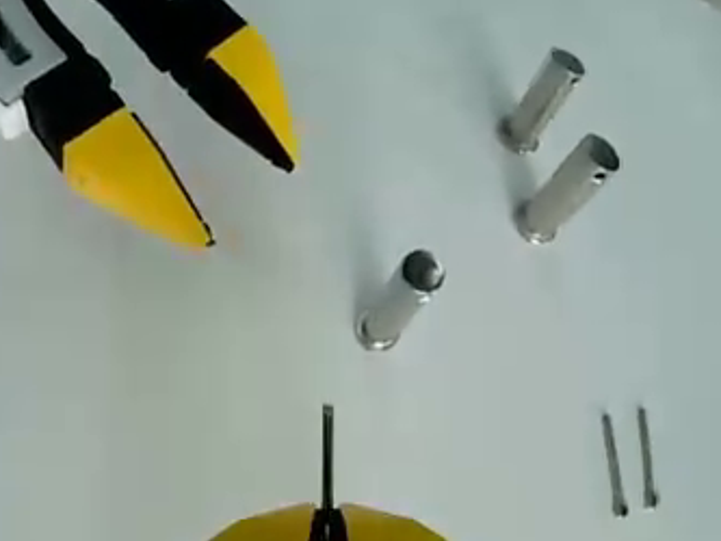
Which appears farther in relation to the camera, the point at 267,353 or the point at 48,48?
the point at 267,353

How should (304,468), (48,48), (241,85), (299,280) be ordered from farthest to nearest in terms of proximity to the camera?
(299,280) → (304,468) → (241,85) → (48,48)

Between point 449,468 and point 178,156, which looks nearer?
point 449,468

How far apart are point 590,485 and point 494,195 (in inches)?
5.86

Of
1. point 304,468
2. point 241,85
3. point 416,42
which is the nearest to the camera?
point 241,85

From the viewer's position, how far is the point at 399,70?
0.255 m

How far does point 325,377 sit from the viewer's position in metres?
0.176

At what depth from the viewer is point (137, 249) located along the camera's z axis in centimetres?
18.2

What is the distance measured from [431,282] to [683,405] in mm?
190

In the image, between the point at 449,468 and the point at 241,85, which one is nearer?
the point at 241,85

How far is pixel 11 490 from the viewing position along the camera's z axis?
13.0cm

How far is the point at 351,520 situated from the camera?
0.315 feet

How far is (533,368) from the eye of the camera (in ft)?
0.634

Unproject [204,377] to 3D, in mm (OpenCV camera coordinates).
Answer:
(-60, 41, 167)

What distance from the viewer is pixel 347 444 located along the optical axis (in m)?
0.167

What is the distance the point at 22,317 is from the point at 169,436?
0.285 feet

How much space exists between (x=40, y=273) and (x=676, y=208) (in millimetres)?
375

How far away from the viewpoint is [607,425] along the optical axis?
0.189 meters

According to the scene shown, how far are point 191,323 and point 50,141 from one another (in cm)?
9.7

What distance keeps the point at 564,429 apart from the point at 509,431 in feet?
0.096

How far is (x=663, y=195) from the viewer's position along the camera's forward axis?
262mm

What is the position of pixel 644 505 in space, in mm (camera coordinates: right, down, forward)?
(147, 112, 176)

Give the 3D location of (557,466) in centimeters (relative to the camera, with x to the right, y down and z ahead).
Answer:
(9.0, 8.4, 17.7)
